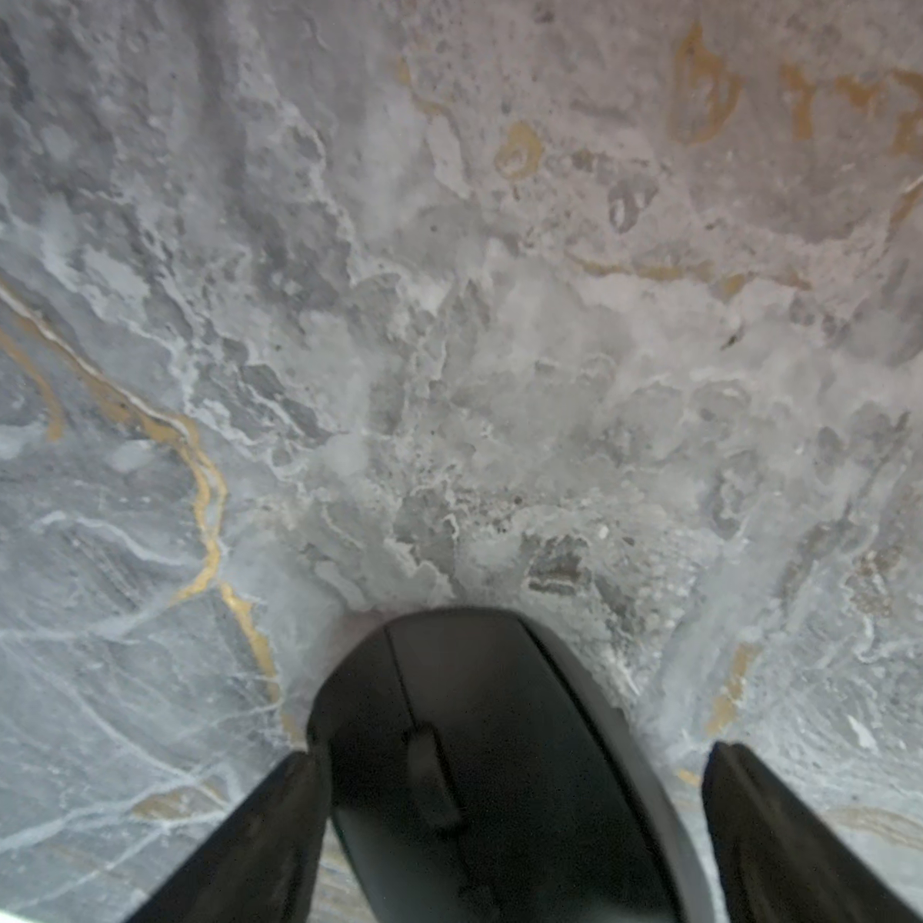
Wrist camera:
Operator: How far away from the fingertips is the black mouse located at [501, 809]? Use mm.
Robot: 8 mm
